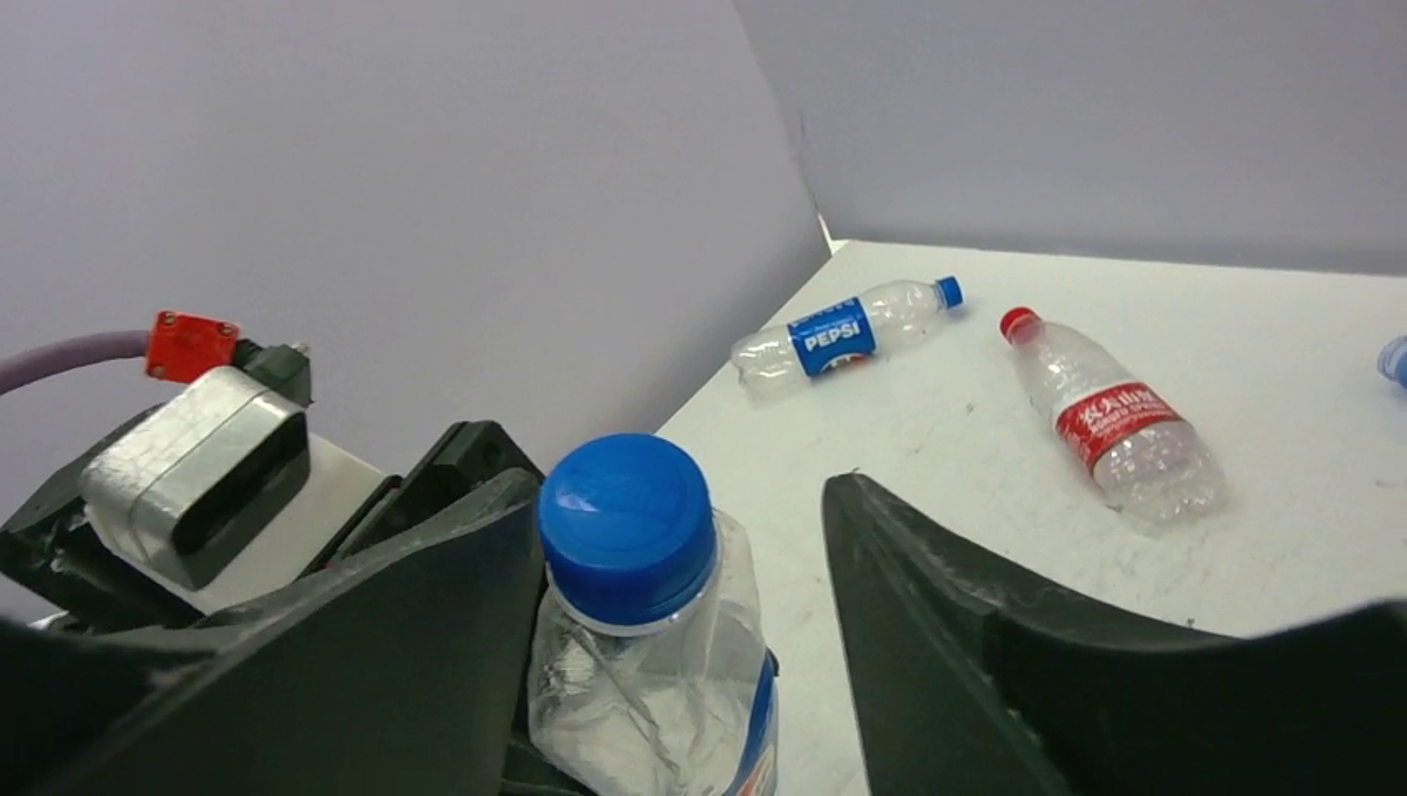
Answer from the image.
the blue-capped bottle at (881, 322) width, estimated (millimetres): 57
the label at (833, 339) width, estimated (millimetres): 75
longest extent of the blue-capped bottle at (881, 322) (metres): 0.23
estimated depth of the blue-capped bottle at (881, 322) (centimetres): 71
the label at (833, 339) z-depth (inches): 28
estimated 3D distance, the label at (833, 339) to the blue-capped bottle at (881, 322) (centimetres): 5
